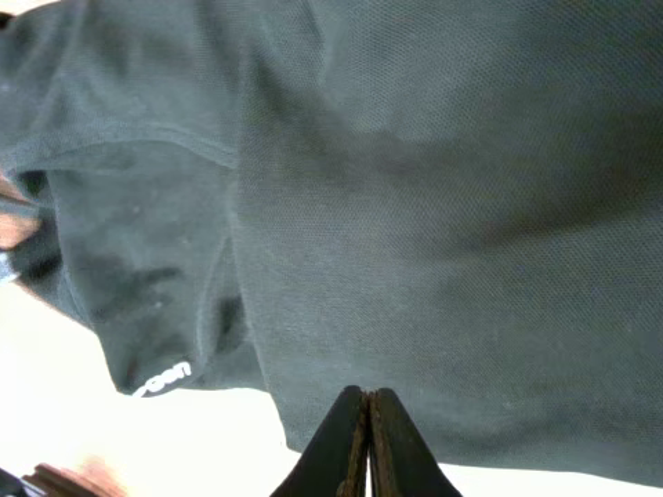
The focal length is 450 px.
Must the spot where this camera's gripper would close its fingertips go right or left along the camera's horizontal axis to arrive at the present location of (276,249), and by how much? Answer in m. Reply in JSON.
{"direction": "left", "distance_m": 0.028}

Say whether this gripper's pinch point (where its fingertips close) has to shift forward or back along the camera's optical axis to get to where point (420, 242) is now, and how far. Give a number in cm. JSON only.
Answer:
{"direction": "forward", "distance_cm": 5.8}

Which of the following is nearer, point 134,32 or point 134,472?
point 134,32

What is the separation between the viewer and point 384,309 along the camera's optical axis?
0.165 m

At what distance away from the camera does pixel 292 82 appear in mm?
167

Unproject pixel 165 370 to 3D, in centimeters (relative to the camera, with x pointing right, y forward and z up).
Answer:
(-9.4, 26.4, -7.0)

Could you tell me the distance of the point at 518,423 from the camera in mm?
159

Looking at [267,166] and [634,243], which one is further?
[267,166]

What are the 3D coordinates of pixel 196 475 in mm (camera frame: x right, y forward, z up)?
(-100, 344, -171)

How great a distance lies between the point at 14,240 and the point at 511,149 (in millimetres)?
304

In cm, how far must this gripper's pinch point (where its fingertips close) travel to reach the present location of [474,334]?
7.3

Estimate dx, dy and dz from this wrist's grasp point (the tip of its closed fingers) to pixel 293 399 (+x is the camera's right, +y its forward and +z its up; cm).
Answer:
(-2.3, 10.0, -3.1)

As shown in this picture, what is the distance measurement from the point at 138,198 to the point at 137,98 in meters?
0.056

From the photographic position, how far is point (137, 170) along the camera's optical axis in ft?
0.759

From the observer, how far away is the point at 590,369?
0.465 ft

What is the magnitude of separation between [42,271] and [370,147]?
24.7 cm

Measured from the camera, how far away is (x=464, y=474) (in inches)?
8.05

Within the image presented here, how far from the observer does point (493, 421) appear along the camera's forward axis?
162 millimetres

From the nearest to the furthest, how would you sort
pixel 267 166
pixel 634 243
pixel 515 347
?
pixel 634 243
pixel 515 347
pixel 267 166

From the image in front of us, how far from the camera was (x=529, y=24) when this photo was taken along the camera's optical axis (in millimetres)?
121

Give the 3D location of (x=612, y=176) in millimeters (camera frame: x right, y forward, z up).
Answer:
(82, 124, 21)

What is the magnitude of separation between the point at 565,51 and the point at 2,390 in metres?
0.586

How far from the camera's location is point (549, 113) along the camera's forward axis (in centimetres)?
12.7

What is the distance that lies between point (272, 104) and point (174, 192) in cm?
8.2

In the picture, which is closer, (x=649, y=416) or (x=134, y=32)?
(x=649, y=416)

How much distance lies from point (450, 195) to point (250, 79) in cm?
8.8

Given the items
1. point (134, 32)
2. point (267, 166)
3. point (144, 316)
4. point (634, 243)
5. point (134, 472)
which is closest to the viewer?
point (634, 243)
